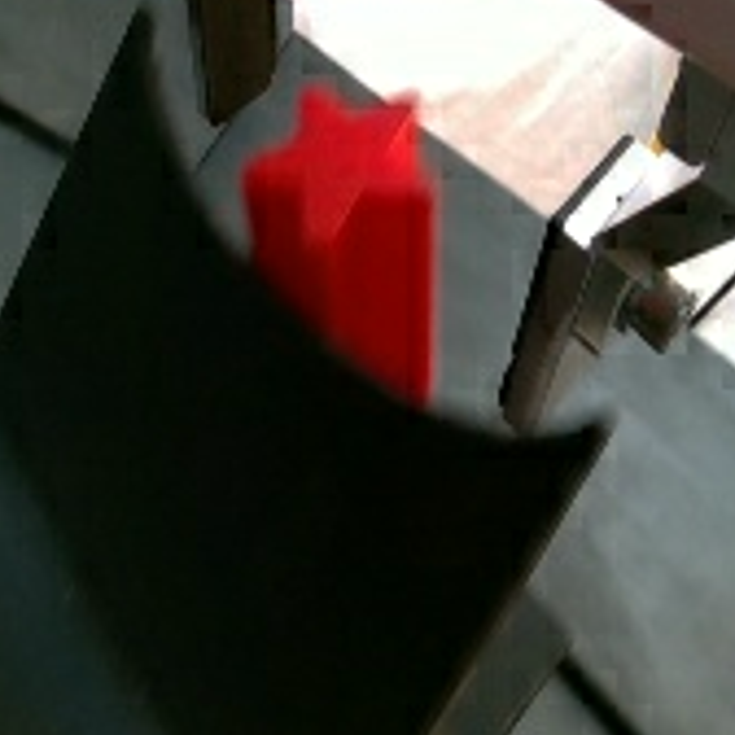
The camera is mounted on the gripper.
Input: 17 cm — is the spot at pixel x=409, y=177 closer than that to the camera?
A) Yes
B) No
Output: A
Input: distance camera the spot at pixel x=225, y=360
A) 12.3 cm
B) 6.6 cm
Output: A
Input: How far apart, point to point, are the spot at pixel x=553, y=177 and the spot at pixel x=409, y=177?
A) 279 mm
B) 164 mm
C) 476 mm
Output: C
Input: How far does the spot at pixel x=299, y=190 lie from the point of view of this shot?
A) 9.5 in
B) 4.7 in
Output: B
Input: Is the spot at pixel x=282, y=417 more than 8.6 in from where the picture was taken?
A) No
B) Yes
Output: A
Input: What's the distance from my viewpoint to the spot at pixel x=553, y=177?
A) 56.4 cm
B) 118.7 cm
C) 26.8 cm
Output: A
